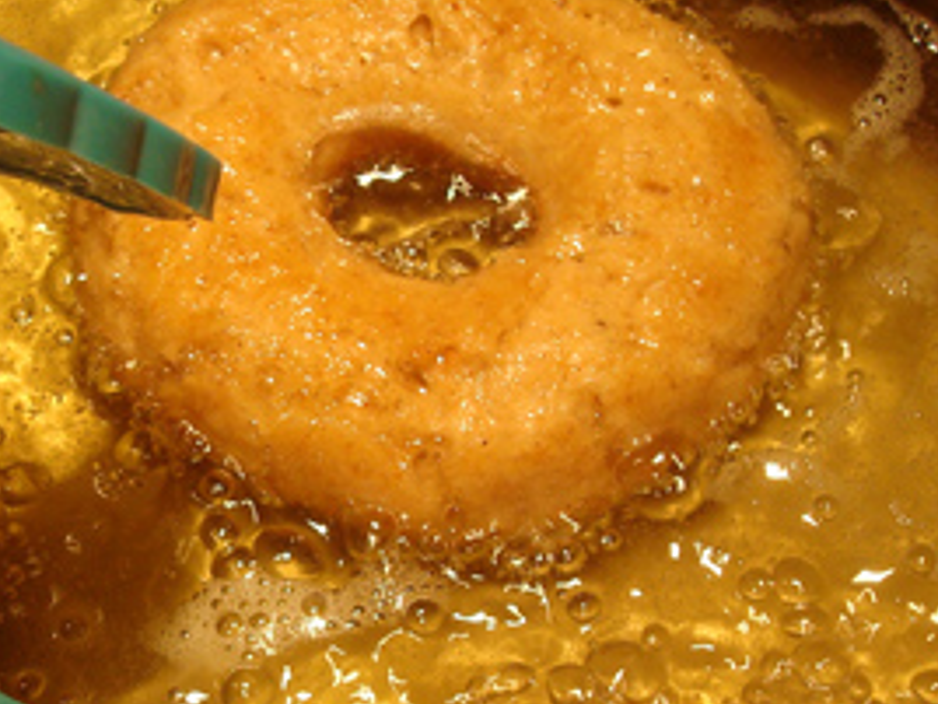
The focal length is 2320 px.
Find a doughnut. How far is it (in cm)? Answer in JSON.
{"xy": [453, 239], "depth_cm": 29.3}
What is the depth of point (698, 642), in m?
0.278
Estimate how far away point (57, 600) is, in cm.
28.1
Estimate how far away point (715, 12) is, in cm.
31.7
